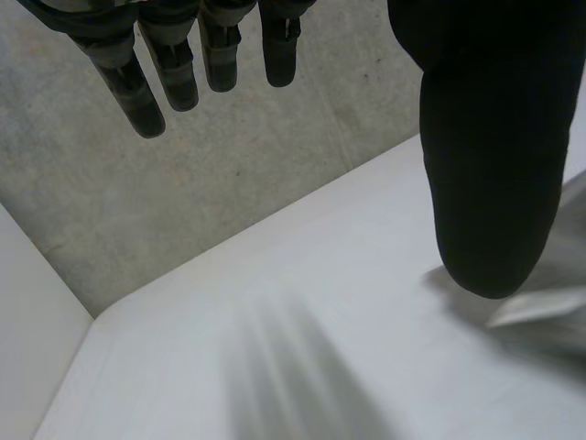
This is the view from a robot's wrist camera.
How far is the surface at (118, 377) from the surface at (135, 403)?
79 mm
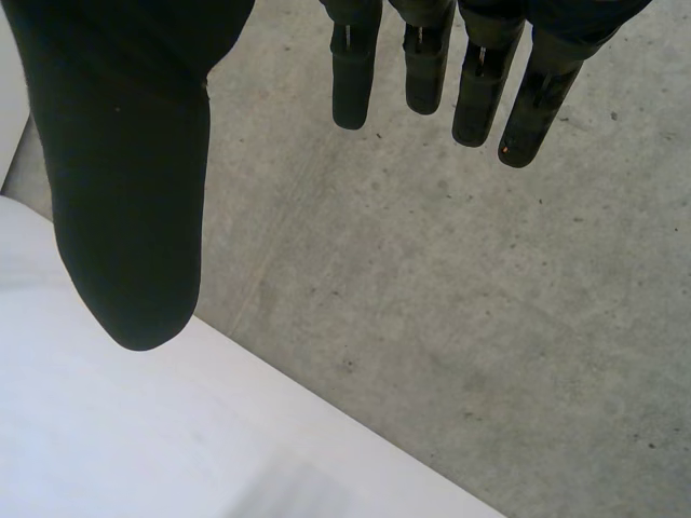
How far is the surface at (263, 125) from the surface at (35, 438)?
537 mm
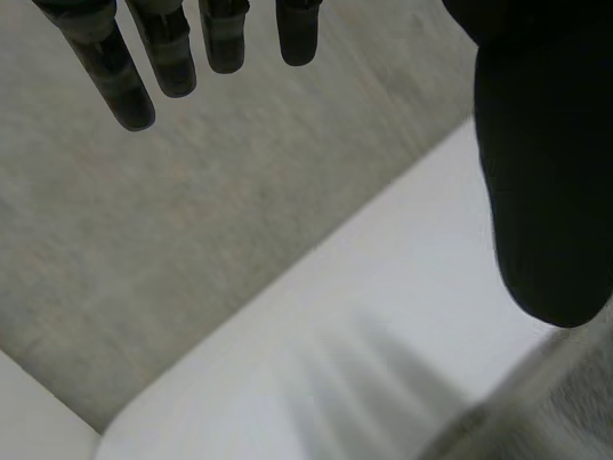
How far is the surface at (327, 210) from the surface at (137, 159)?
249 mm
